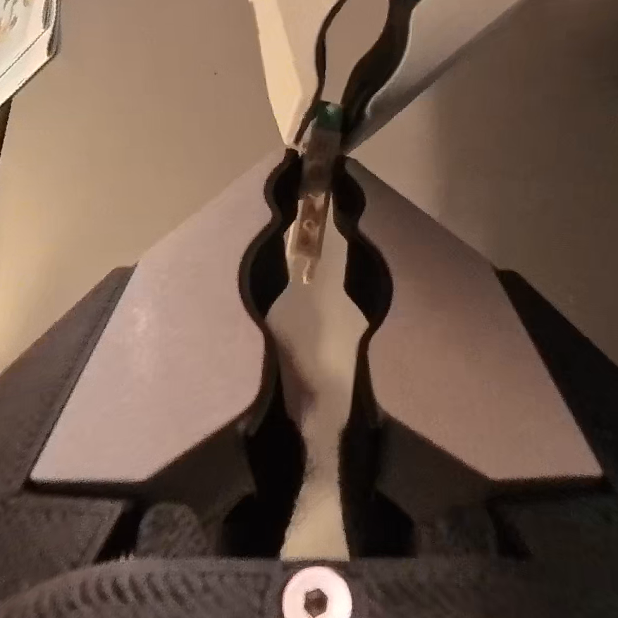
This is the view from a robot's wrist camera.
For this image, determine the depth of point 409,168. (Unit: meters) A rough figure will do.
About 0.18 meters from the camera.
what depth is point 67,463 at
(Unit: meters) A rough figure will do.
Roughly 0.07 meters.
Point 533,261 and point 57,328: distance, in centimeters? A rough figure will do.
About 12 centimeters apart.
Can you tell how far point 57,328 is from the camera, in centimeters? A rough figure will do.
Roughly 9 centimeters.
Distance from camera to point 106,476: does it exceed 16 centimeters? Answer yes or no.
No.
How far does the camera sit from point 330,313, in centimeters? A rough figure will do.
Around 20 centimeters.
